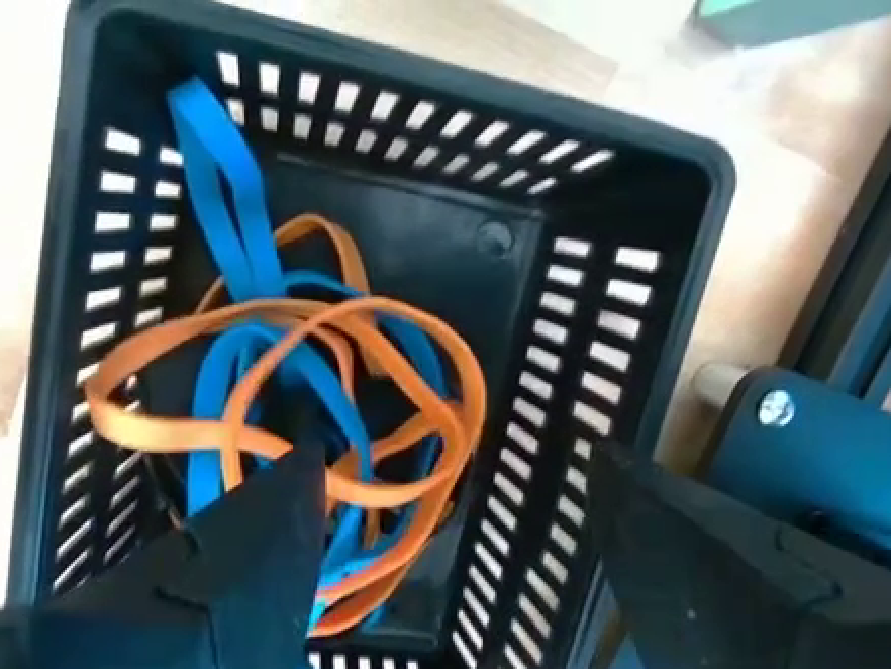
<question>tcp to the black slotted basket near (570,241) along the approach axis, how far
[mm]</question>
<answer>Approx. 61 mm.</answer>
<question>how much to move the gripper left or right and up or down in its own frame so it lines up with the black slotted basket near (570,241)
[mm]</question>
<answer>29 mm right, then 27 mm up.</answer>
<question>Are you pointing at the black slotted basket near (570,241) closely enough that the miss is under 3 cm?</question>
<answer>no</answer>
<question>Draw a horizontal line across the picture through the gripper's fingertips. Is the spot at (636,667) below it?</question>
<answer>Yes.</answer>
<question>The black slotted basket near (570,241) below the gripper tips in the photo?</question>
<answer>No.</answer>
